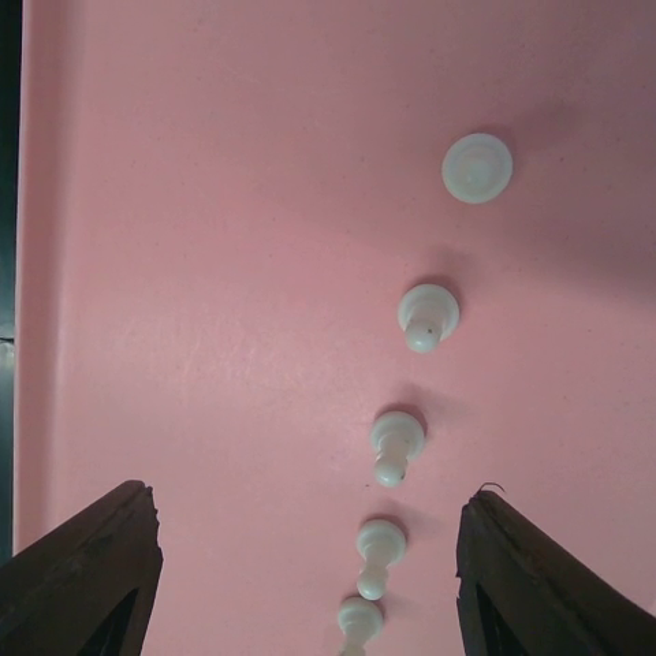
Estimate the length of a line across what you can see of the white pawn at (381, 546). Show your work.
Physical size ≈ 2.3 cm
Edge pixels: (381, 520), (381, 596)
Size in the image = 596 − 520 = 76 px
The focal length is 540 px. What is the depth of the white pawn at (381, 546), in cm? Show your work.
Distance = focal length × physical size / size in the image = 540 × 2.3 / 76 = 16.3 cm
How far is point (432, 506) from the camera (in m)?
0.16
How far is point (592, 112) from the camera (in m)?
0.12
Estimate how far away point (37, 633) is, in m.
0.06
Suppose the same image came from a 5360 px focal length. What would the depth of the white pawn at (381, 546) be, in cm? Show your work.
Distance = focal length × physical size / size in the image = 5360 × 2.3 / 76 = 162.2 cm
